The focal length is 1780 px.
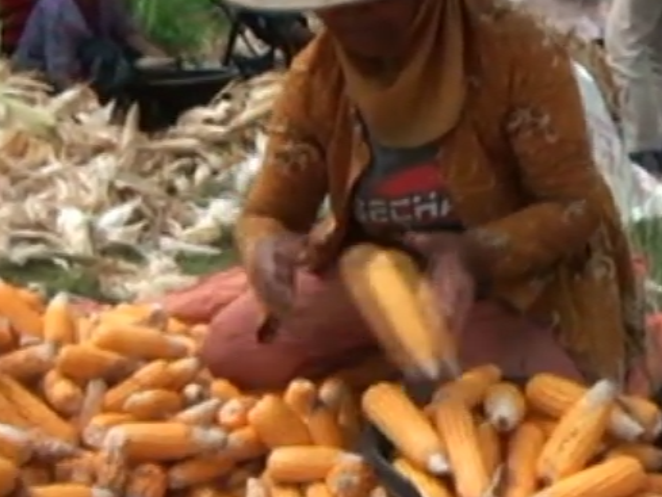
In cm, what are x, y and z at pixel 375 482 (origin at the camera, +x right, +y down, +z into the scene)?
(8, 43, 327)

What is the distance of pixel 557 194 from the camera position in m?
3.55

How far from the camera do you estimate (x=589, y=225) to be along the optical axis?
3565mm

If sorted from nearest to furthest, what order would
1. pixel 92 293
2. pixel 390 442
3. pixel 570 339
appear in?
pixel 390 442 → pixel 570 339 → pixel 92 293

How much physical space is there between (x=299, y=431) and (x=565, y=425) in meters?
0.65

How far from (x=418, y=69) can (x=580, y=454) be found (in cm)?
87

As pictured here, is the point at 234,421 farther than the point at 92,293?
No

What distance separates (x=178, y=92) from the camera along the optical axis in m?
8.82

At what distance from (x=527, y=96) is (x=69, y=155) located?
4.29 m

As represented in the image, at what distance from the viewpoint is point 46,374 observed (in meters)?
3.63

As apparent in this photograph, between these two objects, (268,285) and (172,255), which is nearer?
(268,285)

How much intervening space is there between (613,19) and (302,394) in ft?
15.0

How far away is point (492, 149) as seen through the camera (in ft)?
11.8

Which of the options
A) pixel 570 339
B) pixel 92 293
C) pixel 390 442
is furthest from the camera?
pixel 92 293

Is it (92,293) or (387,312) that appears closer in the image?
(387,312)

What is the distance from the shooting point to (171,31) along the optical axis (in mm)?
10703

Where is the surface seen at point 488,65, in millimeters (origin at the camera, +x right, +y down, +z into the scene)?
(311, -361, 3511)

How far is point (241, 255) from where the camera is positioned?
3751 millimetres

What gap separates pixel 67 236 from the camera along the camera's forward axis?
6699mm

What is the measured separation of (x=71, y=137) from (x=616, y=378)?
435 cm

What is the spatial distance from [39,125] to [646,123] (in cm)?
261

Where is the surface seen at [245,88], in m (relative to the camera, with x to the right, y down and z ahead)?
(-0.42, -0.79, 8.76)

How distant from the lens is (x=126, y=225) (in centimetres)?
696
